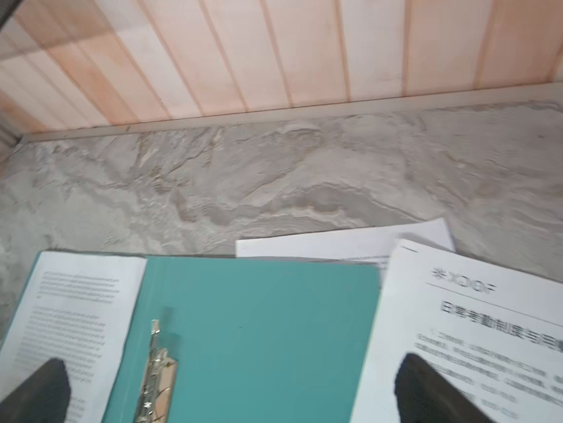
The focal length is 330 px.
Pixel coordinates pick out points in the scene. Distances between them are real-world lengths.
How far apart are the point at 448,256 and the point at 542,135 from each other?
0.144 meters

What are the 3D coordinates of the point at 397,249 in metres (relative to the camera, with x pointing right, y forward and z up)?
(0.106, 0.342, -0.032)

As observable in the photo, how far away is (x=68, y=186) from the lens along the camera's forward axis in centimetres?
50.4

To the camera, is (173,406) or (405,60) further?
(405,60)

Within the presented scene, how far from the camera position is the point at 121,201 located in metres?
0.459

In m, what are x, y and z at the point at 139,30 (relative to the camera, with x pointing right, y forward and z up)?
(-0.187, 0.393, 0.222)

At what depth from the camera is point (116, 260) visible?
1.356 feet

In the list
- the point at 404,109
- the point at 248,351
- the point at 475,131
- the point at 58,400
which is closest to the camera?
the point at 58,400

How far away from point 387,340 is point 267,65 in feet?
1.046

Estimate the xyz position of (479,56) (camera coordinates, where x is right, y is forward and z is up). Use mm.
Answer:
(203, 377, 154)

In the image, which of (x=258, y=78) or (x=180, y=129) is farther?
(x=180, y=129)

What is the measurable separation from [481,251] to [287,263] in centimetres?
17.1

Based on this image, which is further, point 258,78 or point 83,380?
point 258,78

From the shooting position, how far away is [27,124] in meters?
0.606

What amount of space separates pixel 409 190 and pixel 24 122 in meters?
0.718

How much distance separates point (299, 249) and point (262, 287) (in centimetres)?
5.4

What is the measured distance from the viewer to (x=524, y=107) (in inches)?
14.60

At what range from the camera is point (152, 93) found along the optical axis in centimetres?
48.4

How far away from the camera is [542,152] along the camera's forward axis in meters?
0.348

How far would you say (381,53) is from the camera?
388mm

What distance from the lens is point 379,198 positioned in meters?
0.367

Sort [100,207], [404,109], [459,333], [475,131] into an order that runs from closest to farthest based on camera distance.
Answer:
[459,333] < [475,131] < [404,109] < [100,207]

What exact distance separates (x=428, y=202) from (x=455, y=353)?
0.127m
